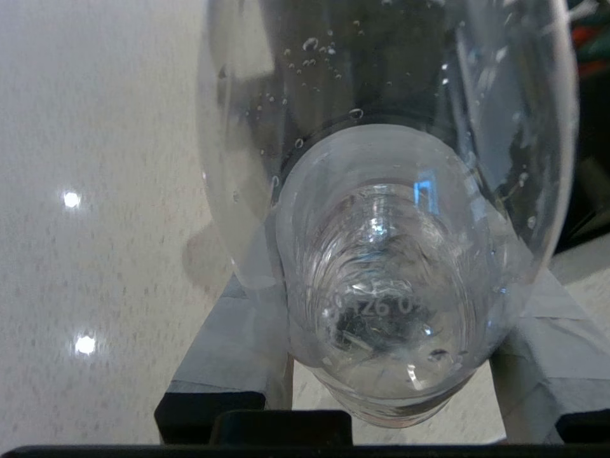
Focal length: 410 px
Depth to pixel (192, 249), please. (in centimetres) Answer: 32.3 cm
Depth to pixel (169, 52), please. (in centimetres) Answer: 41.8 cm
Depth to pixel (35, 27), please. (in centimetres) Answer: 45.6 cm
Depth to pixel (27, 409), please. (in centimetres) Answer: 28.6 cm
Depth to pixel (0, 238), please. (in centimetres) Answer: 34.7 cm
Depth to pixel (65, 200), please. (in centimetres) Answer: 35.6 cm
